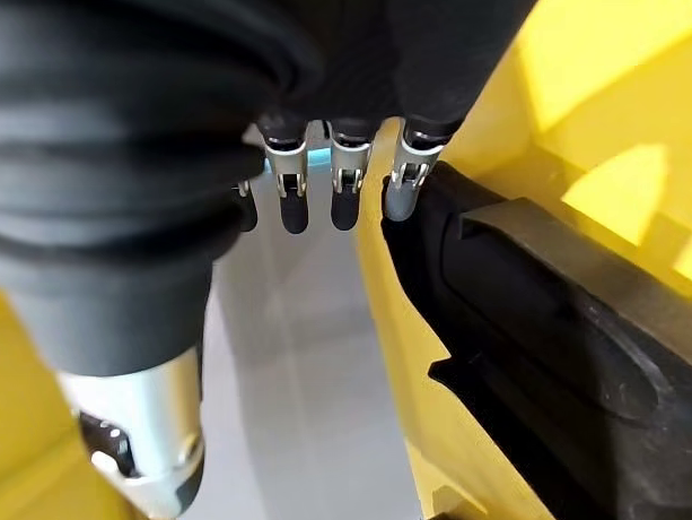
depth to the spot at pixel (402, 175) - 146 mm
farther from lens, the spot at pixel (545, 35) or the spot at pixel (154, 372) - the spot at pixel (545, 35)
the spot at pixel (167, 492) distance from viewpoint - 74 mm
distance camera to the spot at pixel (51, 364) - 60 mm
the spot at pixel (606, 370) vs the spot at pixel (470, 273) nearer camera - the spot at pixel (606, 370)
